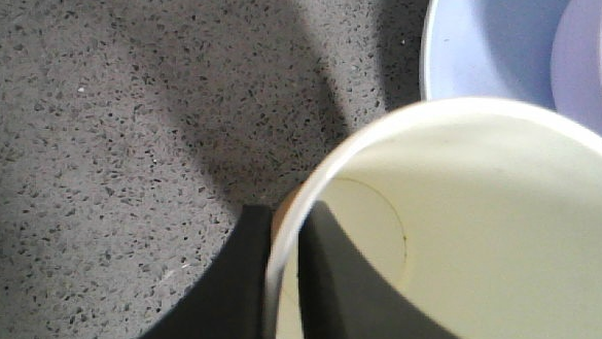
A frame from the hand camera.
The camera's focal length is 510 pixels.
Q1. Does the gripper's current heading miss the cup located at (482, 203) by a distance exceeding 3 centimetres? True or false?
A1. true

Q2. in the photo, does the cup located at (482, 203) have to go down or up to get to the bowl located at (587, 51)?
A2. up

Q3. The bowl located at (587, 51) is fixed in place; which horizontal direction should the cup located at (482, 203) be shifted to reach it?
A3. right

